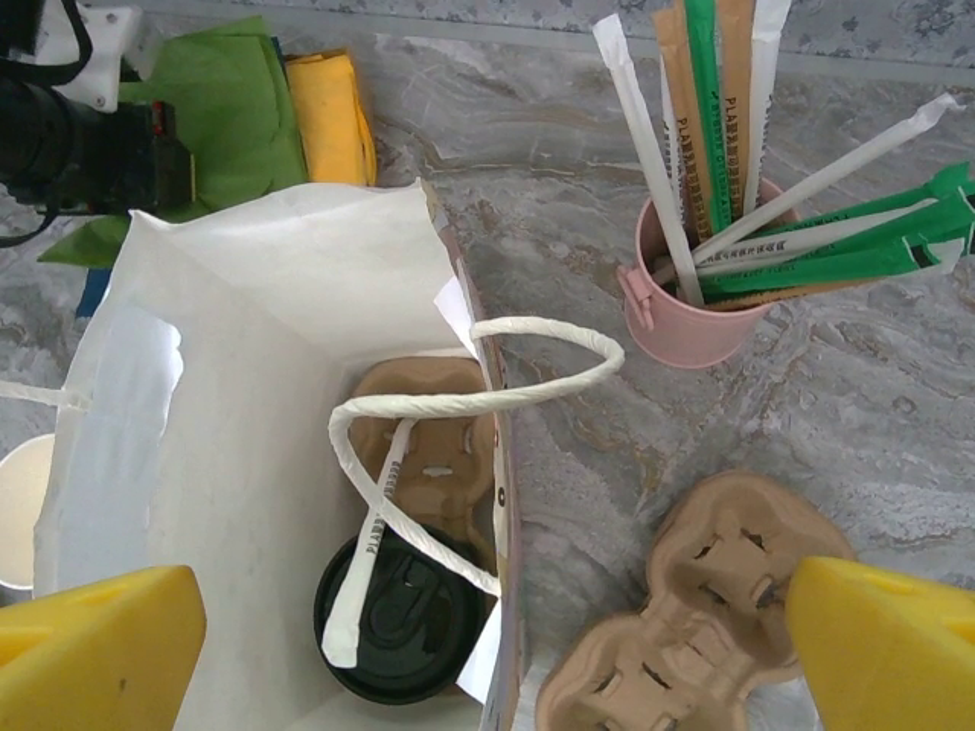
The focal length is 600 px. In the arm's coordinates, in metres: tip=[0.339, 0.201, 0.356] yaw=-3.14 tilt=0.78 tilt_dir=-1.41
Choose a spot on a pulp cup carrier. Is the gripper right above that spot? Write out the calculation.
Pulp cup carrier: pixel (434, 442)
Going straight down, the gripper lands at: (574, 571)
Error right in the image ≈ -0.096 m
Error up in the image ≈ 0.092 m
Image right, in the arm's axes = (cos(yaw), sin(yaw)) = (cos(-3.14), sin(-3.14)) = (-1.000, -0.002)
Image up, in the arm's axes = (-sin(yaw), cos(yaw)) = (0.002, -1.000)
Move = error right × image right + error up × image up = -0.096 × (-1.000, -0.002) + 0.092 × (0.002, -1.000) = (0.096, -0.092) m
New position = tip + move = (0.339, 0.201) + (0.096, -0.092) = (0.435, 0.109) m
Length of the move = √(0.096² + (-0.092)²) = 0.133 m
Lined up (within 0.02 m)? 0.133 ≥ 0.02, so no
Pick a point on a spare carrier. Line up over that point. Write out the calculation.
Spare carrier: pixel (701, 611)
Going straight down, the gripper lands at: (574, 571)
Error right in the image ≈ 0.075 m
Error up in the image ≈ -0.023 m
Image right, in the arm's axes = (cos(yaw), sin(yaw)) = (cos(-3.14), sin(-3.14)) = (-1.000, -0.002)
Image up, in the arm's axes = (-sin(yaw), cos(yaw)) = (0.002, -1.000)
Move = error right × image right + error up × image up = 0.075 × (-1.000, -0.002) + (-0.023) × (0.002, -1.000) = (-0.075, 0.023) m
New position = tip + move = (0.339, 0.201) + (-0.075, 0.023) = (0.264, 0.224) m
Length of the move = √((-0.075)² + 0.023²) = 0.078 m
Lined up before the move (within 0.02 m)? 0.078 ≥ 0.02, so no
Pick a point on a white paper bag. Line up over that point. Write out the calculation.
White paper bag: pixel (229, 381)
Going straight down, the gripper lands at: (574, 571)
Error right in the image ≈ -0.150 m
Error up in the image ≈ 0.089 m
Image right, in the arm's axes = (cos(yaw), sin(yaw)) = (cos(-3.14), sin(-3.14)) = (-1.000, -0.002)
Image up, in the arm's axes = (-sin(yaw), cos(yaw)) = (0.002, -1.000)
Move = error right × image right + error up × image up = -0.150 × (-1.000, -0.002) + 0.089 × (0.002, -1.000) = (0.150, -0.089) m
New position = tip + move = (0.339, 0.201) + (0.150, -0.089) = (0.489, 0.112) m
Length of the move = √(0.150² + (-0.089)²) = 0.174 m
Lined up before the move (within 0.02 m)? 0.174 ≥ 0.02, so no
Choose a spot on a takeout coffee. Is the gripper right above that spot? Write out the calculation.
Takeout coffee: pixel (399, 619)
Going straight down, the gripper lands at: (574, 571)
Error right in the image ≈ -0.082 m
Error up in the image ≈ -0.020 m
Image right, in the arm's axes = (cos(yaw), sin(yaw)) = (cos(-3.14), sin(-3.14)) = (-1.000, -0.002)
Image up, in the arm's axes = (-sin(yaw), cos(yaw)) = (0.002, -1.000)
Move = error right × image right + error up × image up = -0.082 × (-1.000, -0.002) + (-0.020) × (0.002, -1.000) = (0.082, 0.020) m
New position = tip + move = (0.339, 0.201) + (0.082, 0.020) = (0.421, 0.221) m
Length of the move = √(0.082² + 0.020²) = 0.084 m
Lined up (within 0.02 m)? 0.084 ≥ 0.02, so no
